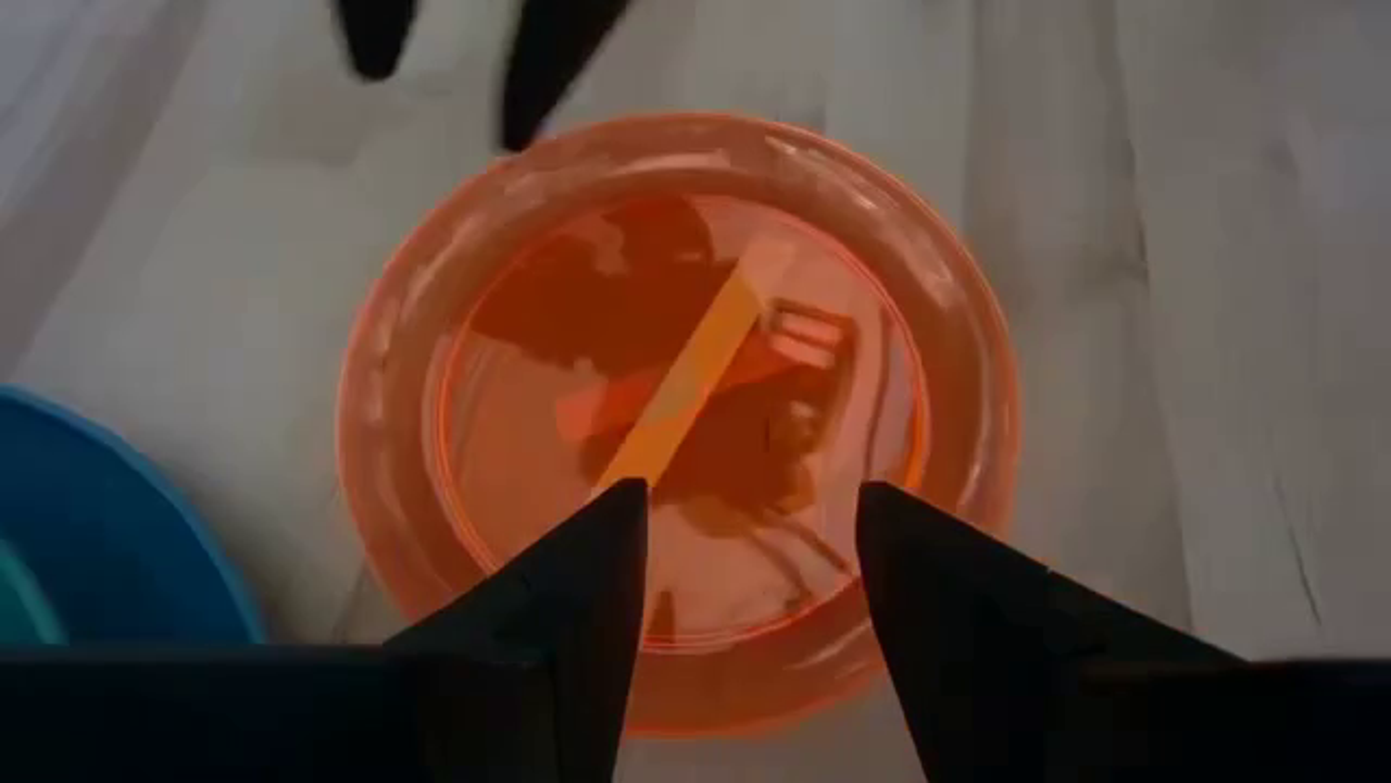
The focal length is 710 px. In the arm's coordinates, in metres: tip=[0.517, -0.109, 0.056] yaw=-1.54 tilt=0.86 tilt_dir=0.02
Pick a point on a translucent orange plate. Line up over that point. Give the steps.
Translucent orange plate: at (635, 257)
Where the gripper would land: (748, 594)
Offset right in the image ≈ -0.026 m
Offset up in the image ≈ 0.079 m
Image right, in the arm's axes = (cos(yaw), sin(yaw)) = (cos(-1.54), sin(-1.54)) = (0.031, -1.000)
Image up, in the arm's axes = (-sin(yaw), cos(yaw)) = (1.000, 0.031)
Move = offset right × image right + offset up × image up = -0.026 × (0.031, -1.000) + 0.079 × (1.000, 0.031) = (0.078, 0.028) m
Target = tip + move = (0.517, -0.109) + (0.078, 0.028) = (0.595, -0.081) m
Length of the move = √(0.078² + 0.028²) = 0.083 m
Lined up before moving (within 0.02 m)? 0.083 ≥ 0.02, so no
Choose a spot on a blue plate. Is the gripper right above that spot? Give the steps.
Blue plate: at (103, 529)
Where the gripper would land: (748, 594)
Offset right in the image ≈ -0.131 m
Offset up in the image ≈ 0.009 m
Image right, in the arm's axes = (cos(yaw), sin(yaw)) = (cos(-1.54), sin(-1.54)) = (0.031, -1.000)
Image up, in the arm's axes = (-sin(yaw), cos(yaw)) = (1.000, 0.031)
Move = offset right × image right + offset up × image up = -0.131 × (0.031, -1.000) + 0.009 × (1.000, 0.031) = (0.005, 0.131) m
Target = tip + move = (0.517, -0.109) + (0.005, 0.131) = (0.522, 0.022) m
Length of the move = √(0.005² + 0.131²) = 0.131 m
Lined up (within 0.02 m)? 0.131 ≥ 0.02, so no
